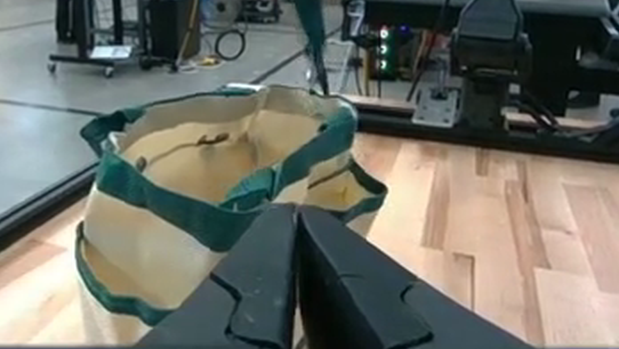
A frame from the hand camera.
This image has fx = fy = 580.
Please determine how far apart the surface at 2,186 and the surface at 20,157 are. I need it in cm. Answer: 28.6
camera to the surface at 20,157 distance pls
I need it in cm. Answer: 247.5
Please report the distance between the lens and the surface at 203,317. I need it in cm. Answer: 6.5
